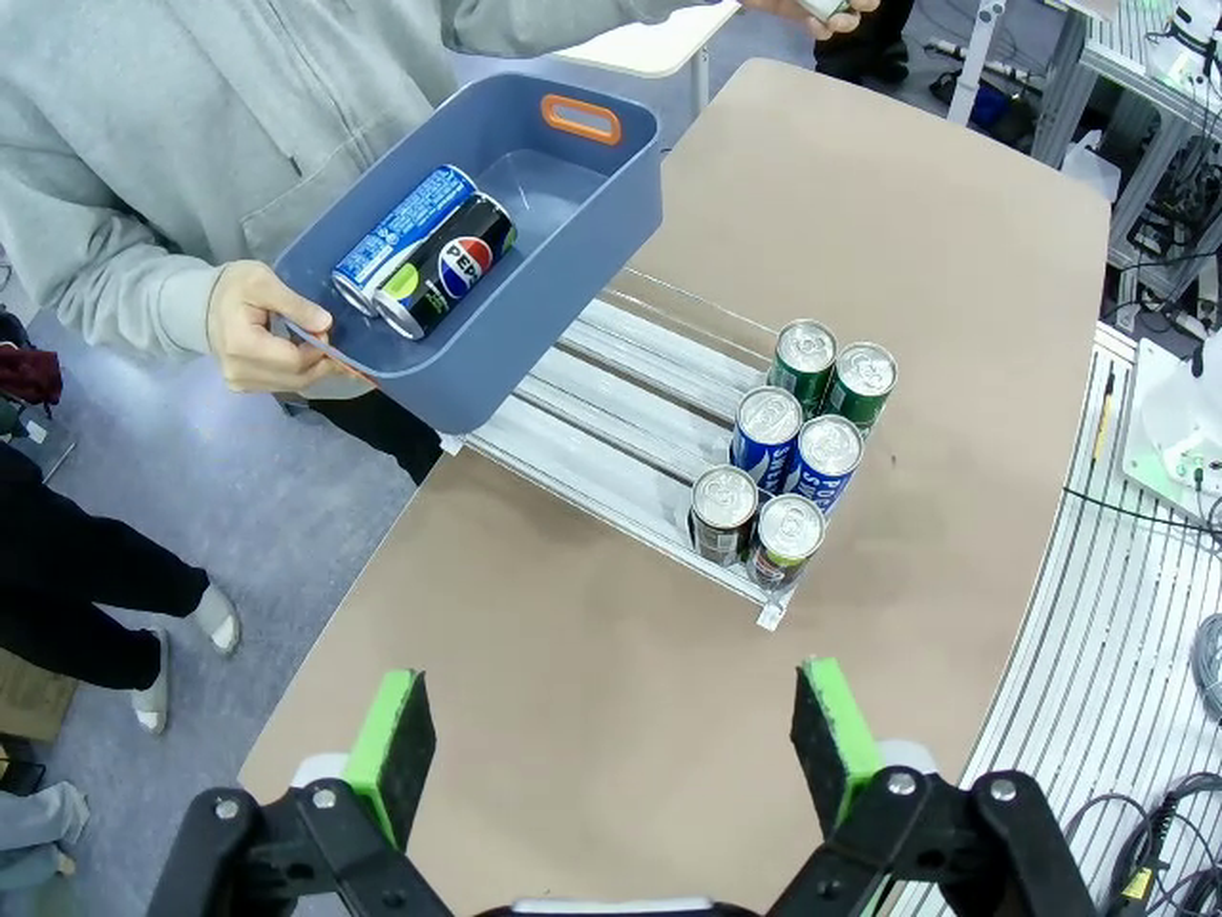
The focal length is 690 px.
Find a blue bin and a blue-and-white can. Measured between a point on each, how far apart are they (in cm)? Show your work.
Blue bin: at (566, 153), depth: about 55.9 cm
Blue-and-white can: at (770, 411), depth: about 52.6 cm
Gap across the image: about 28.3 cm
Depth gap = 55.9 - 52.6 = 3.3 cm
Straight-line distance = sqrt(gap across the image^2 + depth gap^2) = sqrt(28.3^2 + 3.3^2) = 28.5 cm
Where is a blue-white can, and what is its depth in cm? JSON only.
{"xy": [447, 190], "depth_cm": 50.0}
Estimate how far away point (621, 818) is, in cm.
54.5
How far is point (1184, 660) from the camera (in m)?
0.632
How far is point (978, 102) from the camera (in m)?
1.941
